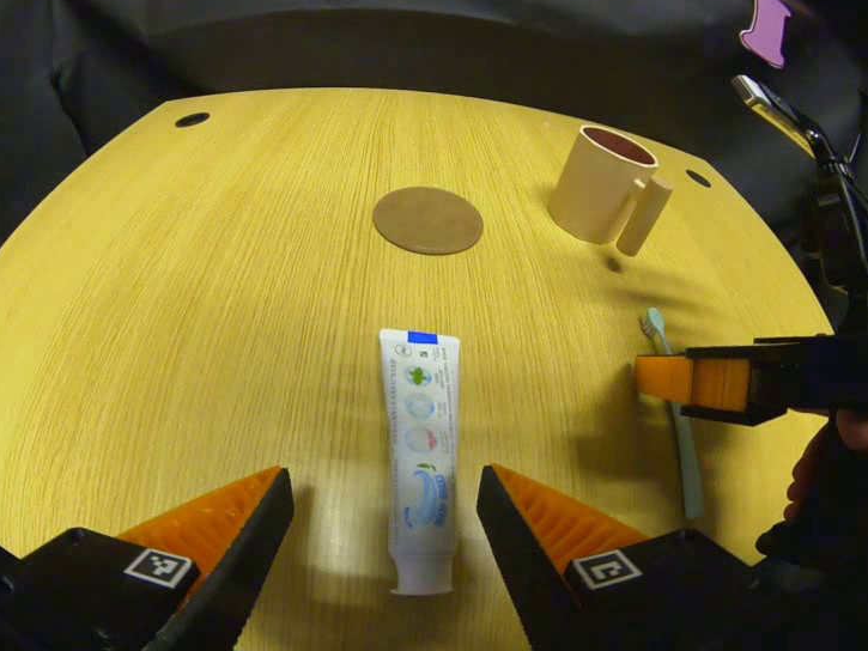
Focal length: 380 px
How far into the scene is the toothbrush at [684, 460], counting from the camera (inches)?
roughly 7.4 inches
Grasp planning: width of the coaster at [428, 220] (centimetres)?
roughly 9.3 centimetres
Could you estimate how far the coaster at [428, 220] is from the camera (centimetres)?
roughly 30.2 centimetres
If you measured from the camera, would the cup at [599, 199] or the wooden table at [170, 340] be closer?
the wooden table
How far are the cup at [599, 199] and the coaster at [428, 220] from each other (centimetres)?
roughly 14.5 centimetres
